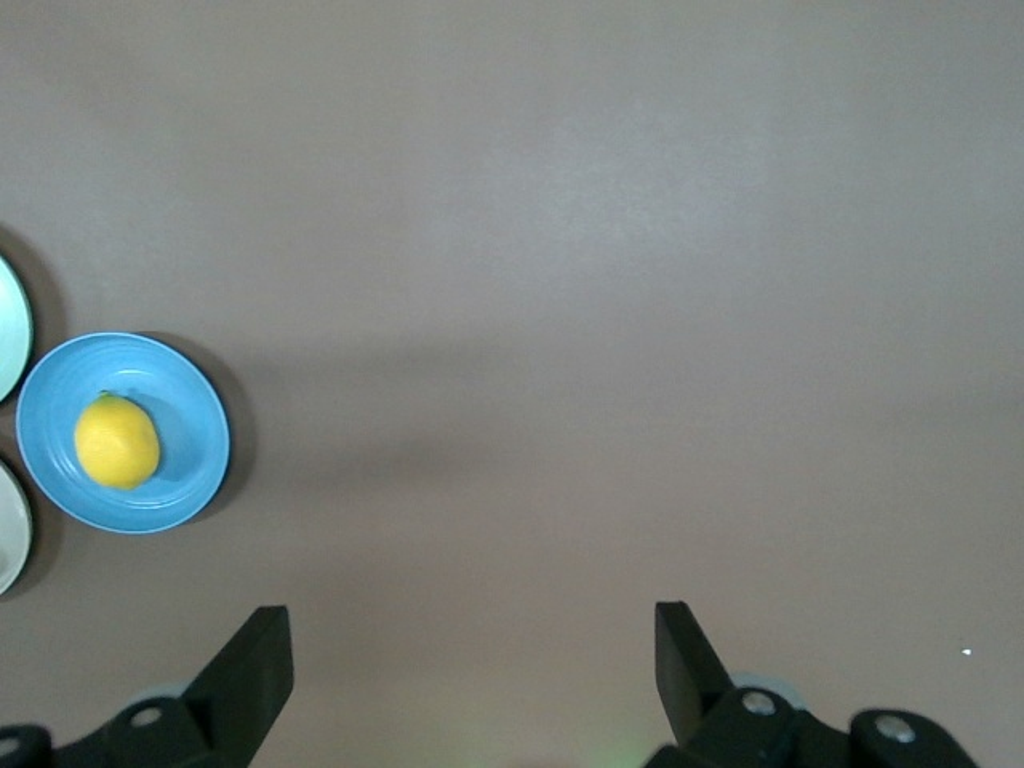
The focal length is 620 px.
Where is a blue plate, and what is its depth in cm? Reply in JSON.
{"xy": [140, 368], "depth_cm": 58.3}
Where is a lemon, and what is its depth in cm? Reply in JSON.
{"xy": [116, 432], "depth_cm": 54.7}
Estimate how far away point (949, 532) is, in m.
0.64
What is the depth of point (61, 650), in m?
0.65
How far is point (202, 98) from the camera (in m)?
0.55
